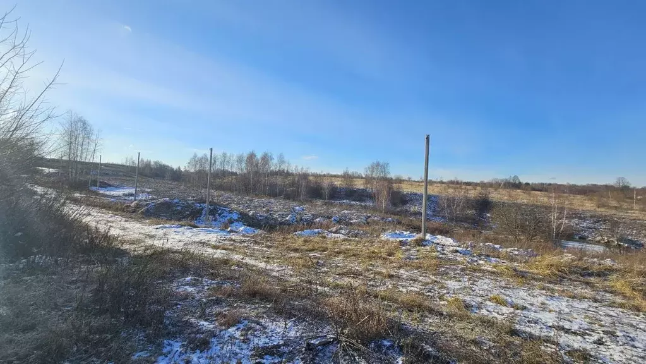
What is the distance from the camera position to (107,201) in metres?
23.4

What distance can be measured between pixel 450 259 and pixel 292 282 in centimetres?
595

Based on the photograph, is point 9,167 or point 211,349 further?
point 9,167

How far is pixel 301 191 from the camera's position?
4462 cm

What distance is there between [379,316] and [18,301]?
17.6ft

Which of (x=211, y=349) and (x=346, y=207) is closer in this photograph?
(x=211, y=349)

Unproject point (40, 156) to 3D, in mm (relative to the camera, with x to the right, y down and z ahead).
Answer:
(-6120, -553, 5902)

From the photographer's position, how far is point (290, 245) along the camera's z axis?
11492 mm

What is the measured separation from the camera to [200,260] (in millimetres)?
7719

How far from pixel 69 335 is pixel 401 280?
20.7ft

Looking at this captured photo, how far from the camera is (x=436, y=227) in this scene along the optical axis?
2266 cm

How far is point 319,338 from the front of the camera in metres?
3.76

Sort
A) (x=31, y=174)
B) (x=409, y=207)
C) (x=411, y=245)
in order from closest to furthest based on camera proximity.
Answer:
1. (x=31, y=174)
2. (x=411, y=245)
3. (x=409, y=207)

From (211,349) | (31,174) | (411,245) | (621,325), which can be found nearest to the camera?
(211,349)

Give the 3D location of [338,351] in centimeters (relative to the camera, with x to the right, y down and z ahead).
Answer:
(19, 215, 346)

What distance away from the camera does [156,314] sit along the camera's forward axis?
4.18 metres

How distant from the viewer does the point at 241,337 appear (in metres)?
3.82

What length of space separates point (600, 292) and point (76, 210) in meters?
13.5

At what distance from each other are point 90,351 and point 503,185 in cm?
8197

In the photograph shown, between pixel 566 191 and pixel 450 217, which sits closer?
pixel 450 217

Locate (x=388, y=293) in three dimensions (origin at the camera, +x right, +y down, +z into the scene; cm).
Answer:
(137, 234, 574)

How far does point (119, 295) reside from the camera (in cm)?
450

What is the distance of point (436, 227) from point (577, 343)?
19.5 m
